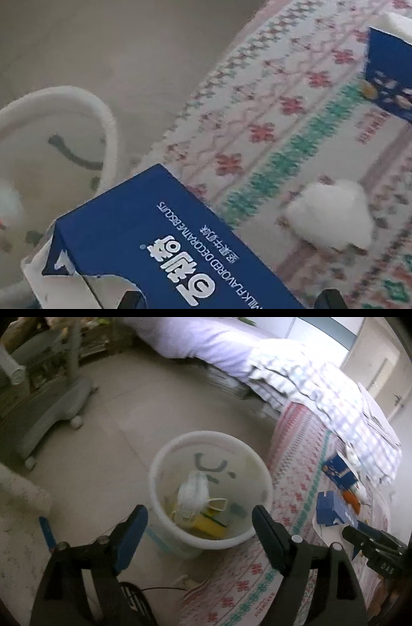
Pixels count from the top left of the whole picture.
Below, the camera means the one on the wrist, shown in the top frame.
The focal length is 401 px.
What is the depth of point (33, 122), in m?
0.326
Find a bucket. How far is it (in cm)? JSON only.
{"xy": [95, 113], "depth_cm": 28.3}
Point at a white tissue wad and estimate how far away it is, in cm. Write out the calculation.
Location: (335, 223)
Endpoints: (283, 213), (372, 216)
Size in pixels = √((372 - 283)² + (216 - 213)²) = 89 px
True size ≈ 4.5 cm
Distance = focal length · true size / size in pixels = 401 · 4.5 / 89 = 20.3 cm
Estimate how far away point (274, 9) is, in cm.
29.0
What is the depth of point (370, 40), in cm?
19.5
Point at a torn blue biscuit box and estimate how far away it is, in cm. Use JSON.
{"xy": [189, 294], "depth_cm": 11.1}
